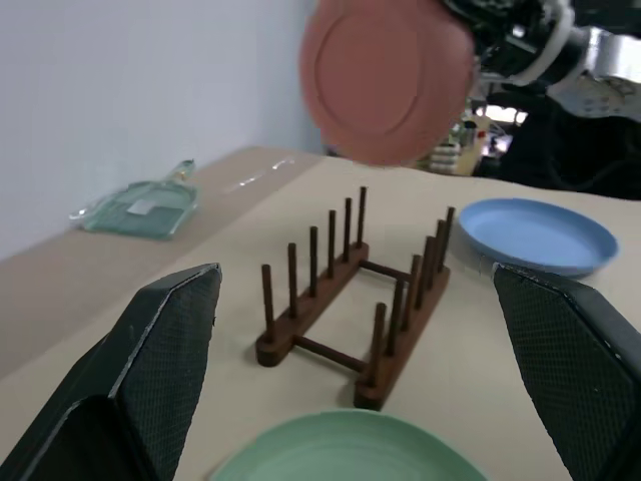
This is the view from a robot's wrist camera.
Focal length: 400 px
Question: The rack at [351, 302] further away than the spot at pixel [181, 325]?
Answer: Yes

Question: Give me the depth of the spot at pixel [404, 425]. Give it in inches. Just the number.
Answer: 10.3

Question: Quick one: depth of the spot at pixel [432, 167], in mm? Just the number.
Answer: 888

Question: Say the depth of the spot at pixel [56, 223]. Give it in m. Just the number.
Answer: 0.533

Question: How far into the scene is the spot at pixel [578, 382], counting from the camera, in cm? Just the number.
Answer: 7.0

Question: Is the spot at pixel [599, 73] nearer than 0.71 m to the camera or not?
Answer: Yes

